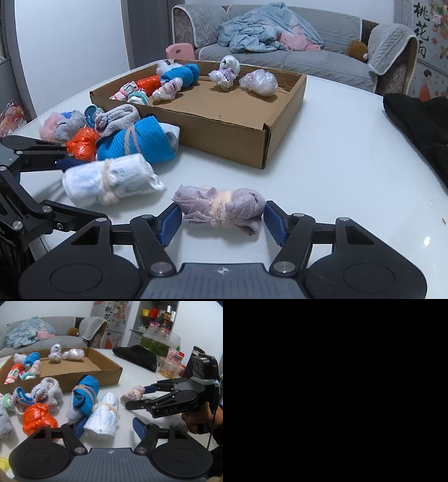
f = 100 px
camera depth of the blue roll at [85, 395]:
0.14 meters.
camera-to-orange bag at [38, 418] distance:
0.11 meters.
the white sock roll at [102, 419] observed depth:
0.13 meters.
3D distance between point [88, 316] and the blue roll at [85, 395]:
2.02 meters.
